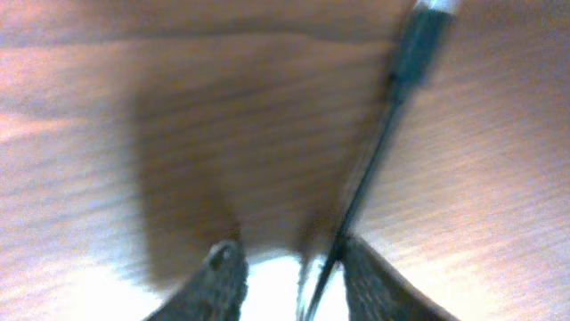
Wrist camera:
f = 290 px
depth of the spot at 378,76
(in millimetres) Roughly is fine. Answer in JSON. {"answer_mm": 96}
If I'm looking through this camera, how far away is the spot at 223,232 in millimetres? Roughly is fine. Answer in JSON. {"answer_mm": 96}
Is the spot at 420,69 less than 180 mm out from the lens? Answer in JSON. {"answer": true}
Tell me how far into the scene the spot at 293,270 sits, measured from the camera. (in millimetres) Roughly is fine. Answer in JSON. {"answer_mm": 102}
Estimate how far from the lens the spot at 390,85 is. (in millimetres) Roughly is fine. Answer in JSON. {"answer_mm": 97}
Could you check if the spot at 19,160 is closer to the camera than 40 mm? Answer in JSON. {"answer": false}
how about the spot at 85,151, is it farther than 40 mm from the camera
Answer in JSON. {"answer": true}
